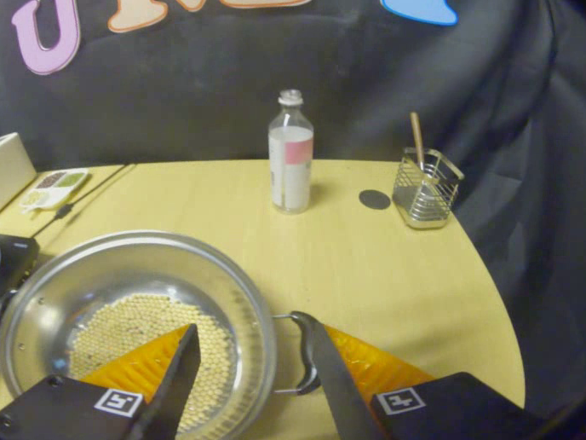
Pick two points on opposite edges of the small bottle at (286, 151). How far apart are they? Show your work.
Physical span ≈ 5.8 cm
Opposite edges: (269, 151), (312, 151)
Apparent span = 312 - 269 = 43 px
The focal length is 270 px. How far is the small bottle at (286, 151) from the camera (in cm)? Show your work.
Depth = focal length × physical span / apparent span = 270 × 5.8 / 43 = 36.4 cm
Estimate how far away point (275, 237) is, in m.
0.379
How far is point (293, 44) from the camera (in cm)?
37.8
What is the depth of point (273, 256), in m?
0.350
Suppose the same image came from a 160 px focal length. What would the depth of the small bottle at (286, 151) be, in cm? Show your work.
Depth = focal length × physical span / apparent span = 160 × 5.8 / 43 = 21.6 cm
